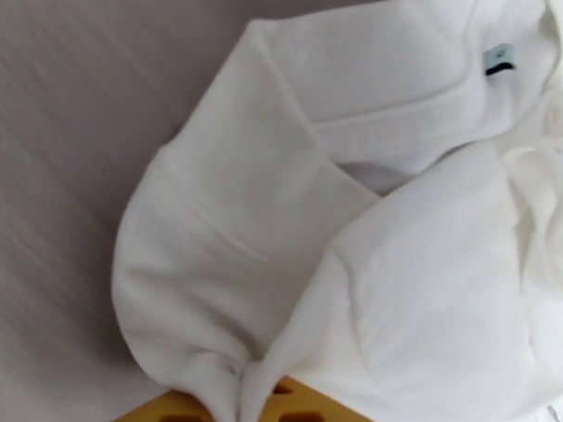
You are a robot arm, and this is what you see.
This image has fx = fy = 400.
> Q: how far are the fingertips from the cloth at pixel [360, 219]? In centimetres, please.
5.7
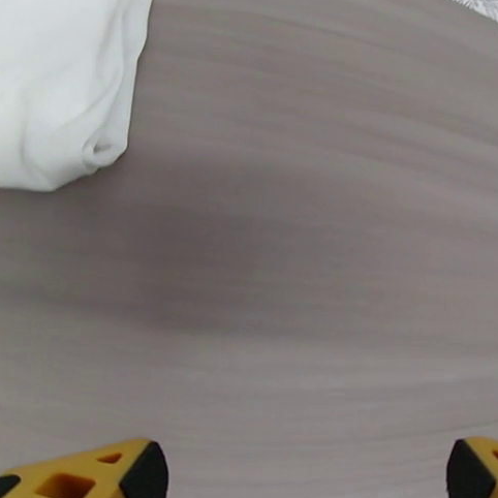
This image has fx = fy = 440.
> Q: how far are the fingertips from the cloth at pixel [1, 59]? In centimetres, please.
24.0
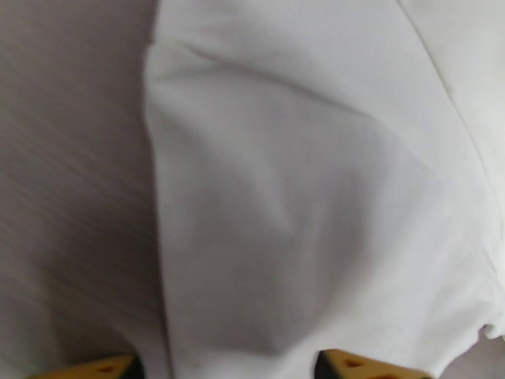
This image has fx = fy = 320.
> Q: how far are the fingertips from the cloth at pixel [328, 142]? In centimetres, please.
7.5
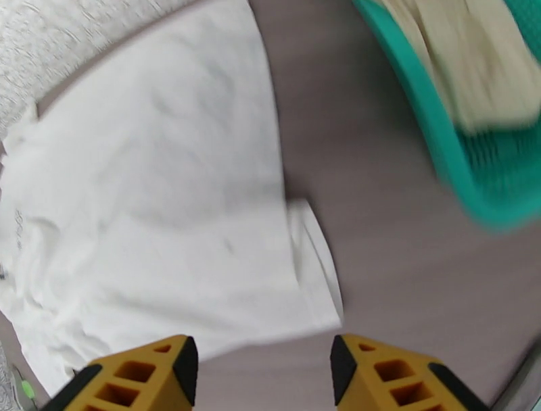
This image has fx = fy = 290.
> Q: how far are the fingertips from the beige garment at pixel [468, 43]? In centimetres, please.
26.5
